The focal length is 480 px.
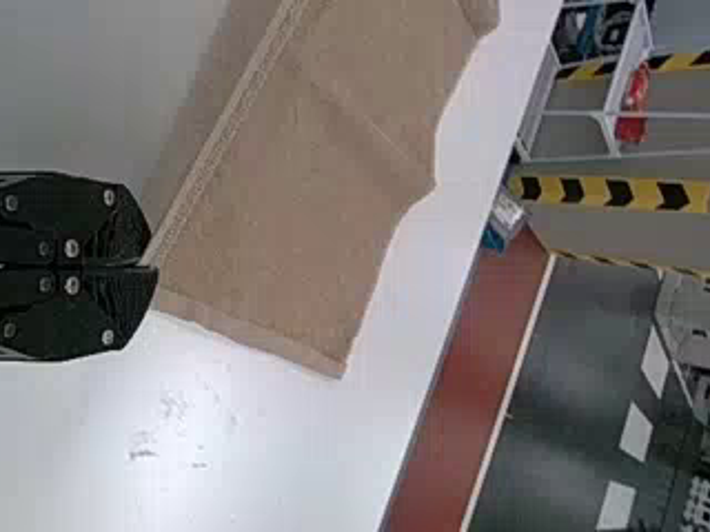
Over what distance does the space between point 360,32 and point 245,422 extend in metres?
0.31

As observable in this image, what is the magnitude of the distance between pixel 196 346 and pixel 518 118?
0.48m

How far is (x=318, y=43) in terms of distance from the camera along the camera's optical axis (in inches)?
13.60

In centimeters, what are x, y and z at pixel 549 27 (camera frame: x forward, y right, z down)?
(63.2, 24.7, -30.6)

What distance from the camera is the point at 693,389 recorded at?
31.011 ft

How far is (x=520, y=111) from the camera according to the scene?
1.988ft

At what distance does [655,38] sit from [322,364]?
2617 millimetres

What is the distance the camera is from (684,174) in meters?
1.99

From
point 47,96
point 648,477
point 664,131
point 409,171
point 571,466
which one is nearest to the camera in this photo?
point 47,96

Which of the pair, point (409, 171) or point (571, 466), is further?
point (571, 466)

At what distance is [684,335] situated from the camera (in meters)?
7.15

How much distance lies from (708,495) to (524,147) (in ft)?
41.48

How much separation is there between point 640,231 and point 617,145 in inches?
19.42

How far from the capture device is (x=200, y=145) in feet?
0.98

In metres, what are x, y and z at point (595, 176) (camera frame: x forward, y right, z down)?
(2.191, 1.050, -0.395)

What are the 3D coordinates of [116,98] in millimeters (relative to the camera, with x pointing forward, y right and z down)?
(254, -131, -92)

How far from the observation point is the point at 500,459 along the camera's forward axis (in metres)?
3.07

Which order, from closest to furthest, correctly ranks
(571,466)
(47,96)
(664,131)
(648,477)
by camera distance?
(47,96) → (664,131) → (571,466) → (648,477)

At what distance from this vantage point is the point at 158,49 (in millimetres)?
267

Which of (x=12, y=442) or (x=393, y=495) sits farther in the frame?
(x=393, y=495)

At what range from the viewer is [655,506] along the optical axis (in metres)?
8.38

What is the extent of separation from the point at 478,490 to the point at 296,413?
2.87 m
